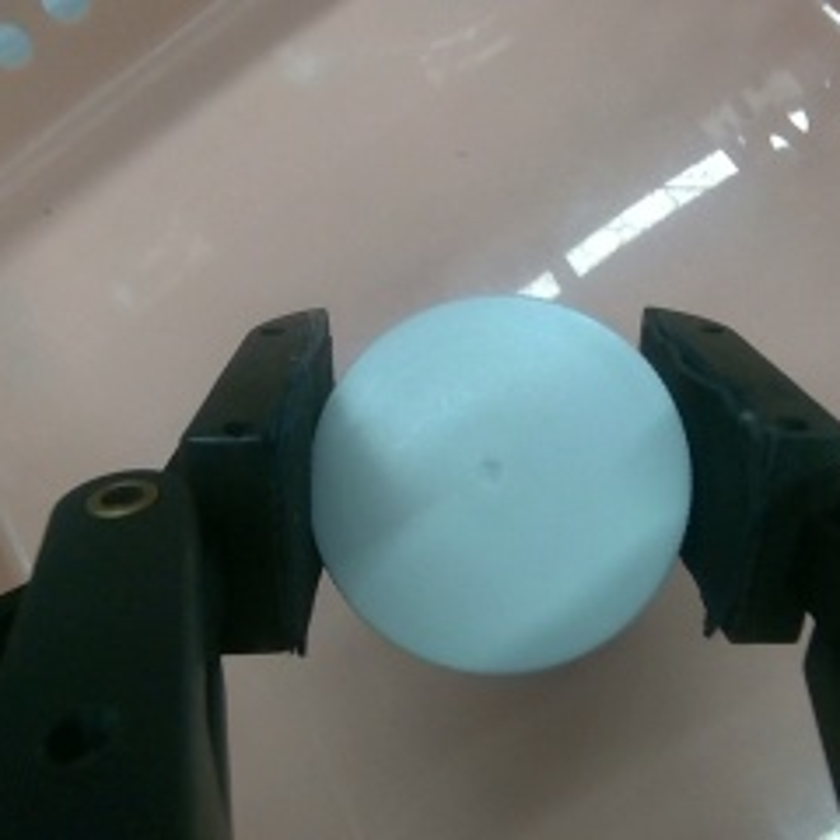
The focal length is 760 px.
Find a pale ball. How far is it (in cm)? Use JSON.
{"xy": [498, 481], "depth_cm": 7.5}
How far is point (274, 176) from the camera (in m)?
0.160
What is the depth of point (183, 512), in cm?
6.8
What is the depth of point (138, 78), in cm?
16.5
